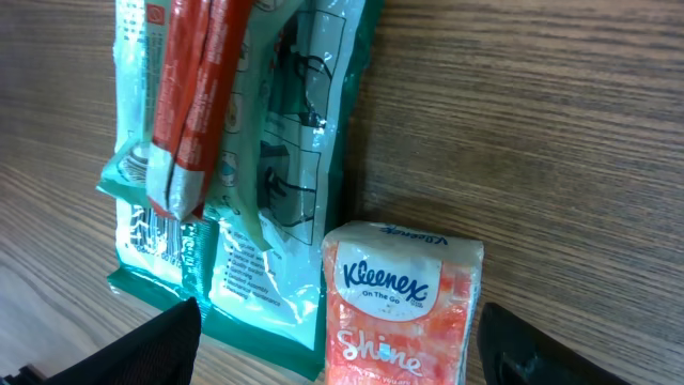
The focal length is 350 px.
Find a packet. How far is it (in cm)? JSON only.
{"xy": [402, 272], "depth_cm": 11.4}
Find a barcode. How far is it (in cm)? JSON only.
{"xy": [155, 230], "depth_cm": 18.6}
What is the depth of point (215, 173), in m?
0.11
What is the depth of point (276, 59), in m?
0.13
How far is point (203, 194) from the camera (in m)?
0.11
